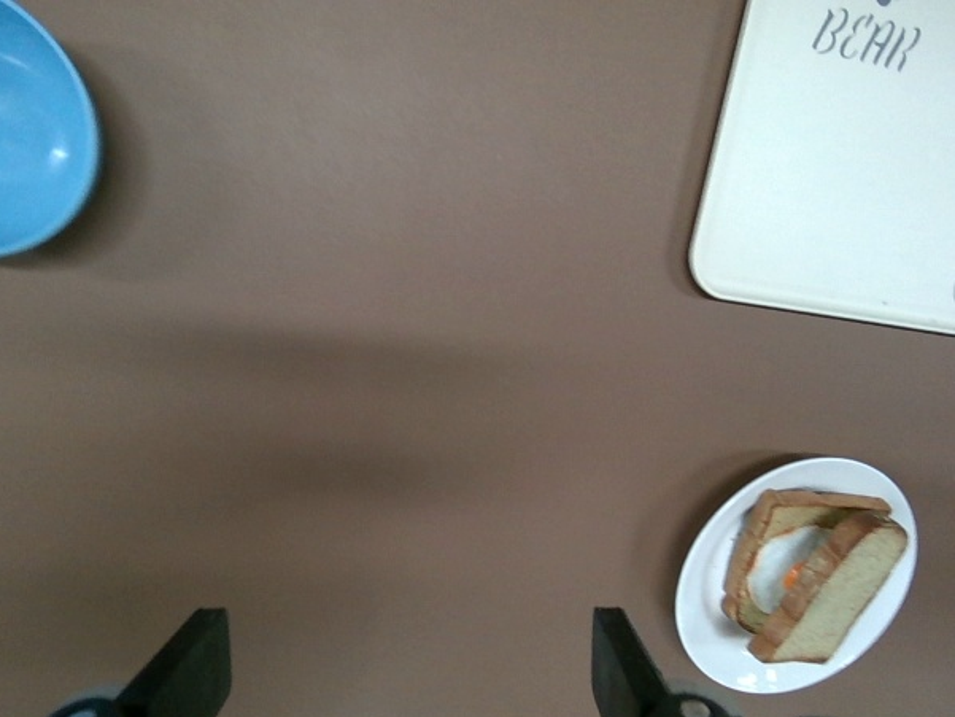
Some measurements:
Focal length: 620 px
Ignoring the half of the frame that the part of the blue bowl at pixel (18,120) is in, which half remains to look at, left or right? Answer: right
Would the right arm have the shorter reach to the blue bowl at pixel (18,120), if arms stood at the photo's left and right edges? Answer: no
